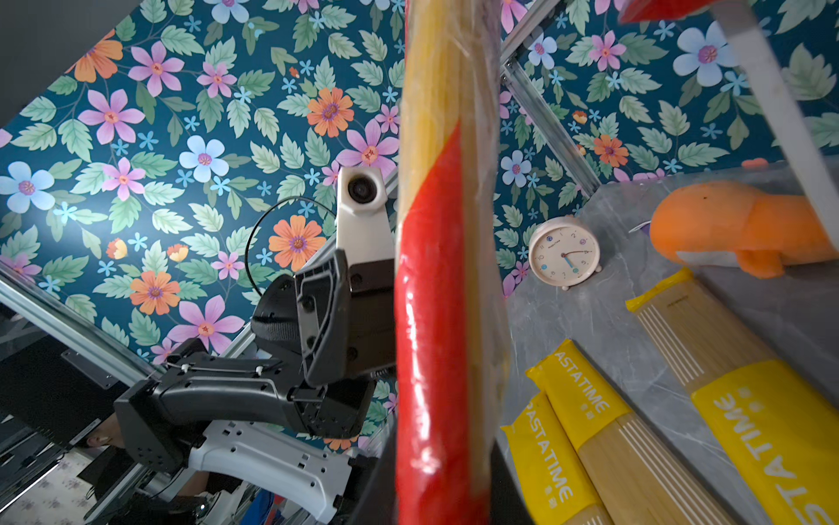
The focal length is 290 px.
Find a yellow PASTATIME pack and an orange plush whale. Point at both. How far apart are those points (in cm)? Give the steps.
Yellow PASTATIME pack: at (587, 401), depth ≈ 37.5 cm
Orange plush whale: at (718, 223), depth ≈ 35.1 cm
Gap in the image plane ≈ 25.6 cm
Depth gap = 37.5 − 35.1 = 2.4 cm
Distance = √(gap in the image plane² + depth gap²) = √(25.6² + 2.4²) = 25.7 cm
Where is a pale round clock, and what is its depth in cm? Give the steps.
Location: (563, 243)
Edge pixels: (545, 221), (578, 283)
Span in the image = √((578 − 545)² + (283 − 221)²) = 70 px
Physical span ≈ 13.6 cm
Distance from the camera = focal length × physical span / span in the image = 290 × 13.6 / 70 = 56.3 cm
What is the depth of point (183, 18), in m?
0.579
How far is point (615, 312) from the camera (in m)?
0.468
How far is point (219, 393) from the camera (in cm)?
31.0
